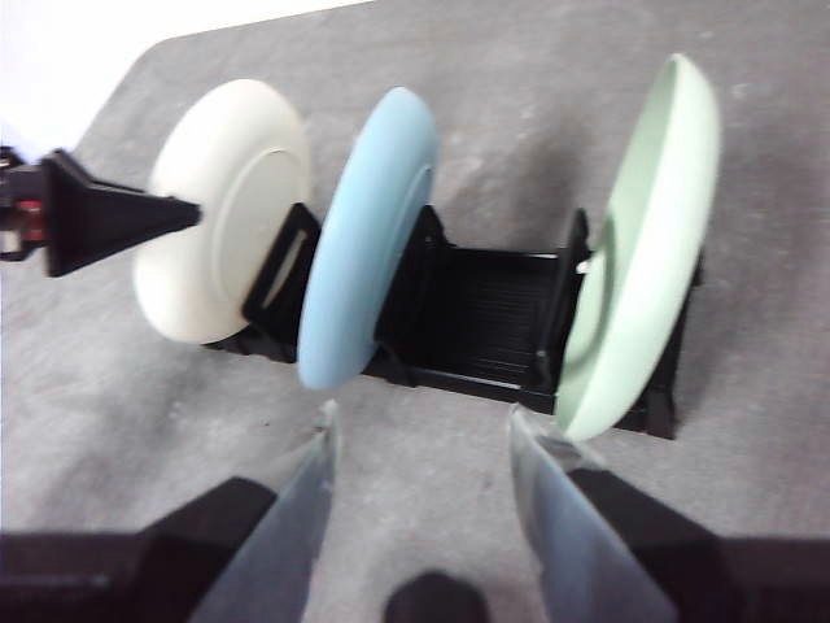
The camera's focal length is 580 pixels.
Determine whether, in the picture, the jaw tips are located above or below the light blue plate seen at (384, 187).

In the picture, the jaw tips are below the light blue plate seen at (384, 187).

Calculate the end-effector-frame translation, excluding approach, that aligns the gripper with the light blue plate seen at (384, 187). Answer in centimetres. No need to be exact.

Translate 2cm to the left and 2cm up.

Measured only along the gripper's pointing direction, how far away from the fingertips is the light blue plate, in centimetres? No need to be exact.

18cm ahead.

